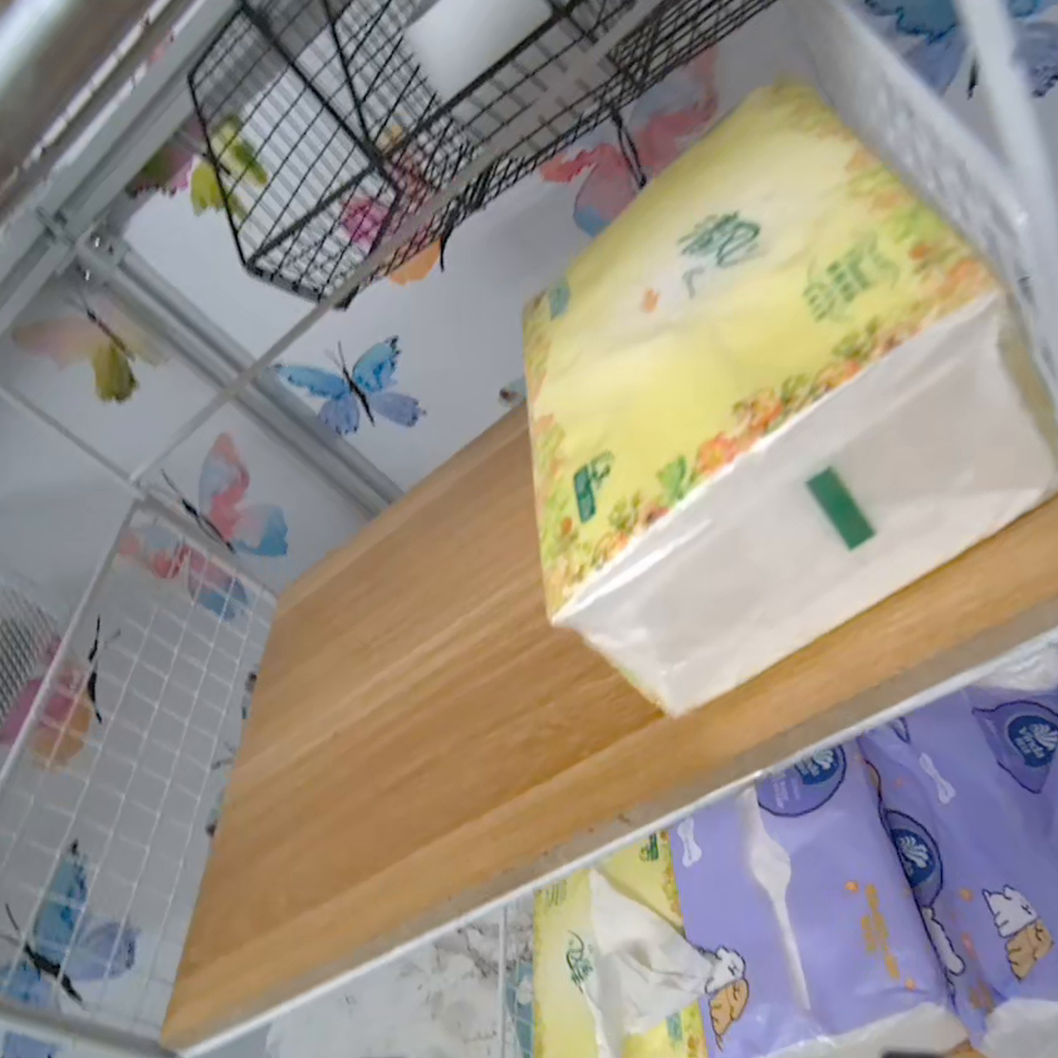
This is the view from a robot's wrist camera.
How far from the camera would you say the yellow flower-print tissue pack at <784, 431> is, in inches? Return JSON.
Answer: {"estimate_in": 5.6}
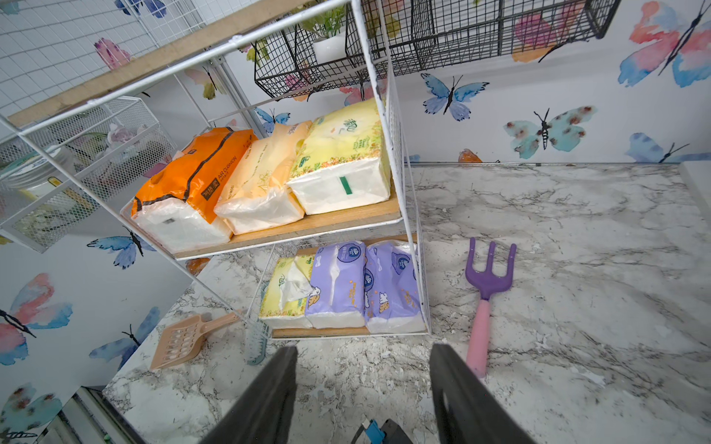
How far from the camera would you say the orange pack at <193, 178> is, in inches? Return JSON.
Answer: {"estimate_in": 10.4}
